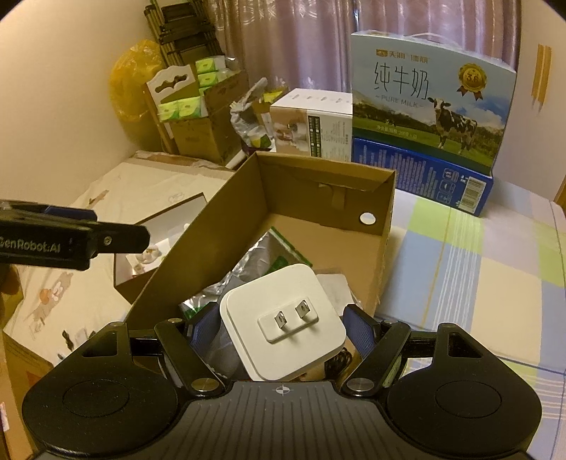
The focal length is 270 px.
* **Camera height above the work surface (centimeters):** 32.4
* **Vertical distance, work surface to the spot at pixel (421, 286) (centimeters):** 0.0
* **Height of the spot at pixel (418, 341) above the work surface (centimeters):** 23.1
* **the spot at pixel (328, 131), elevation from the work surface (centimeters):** 9.2
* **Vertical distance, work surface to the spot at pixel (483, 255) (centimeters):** 0.0
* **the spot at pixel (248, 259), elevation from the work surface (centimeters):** 6.2
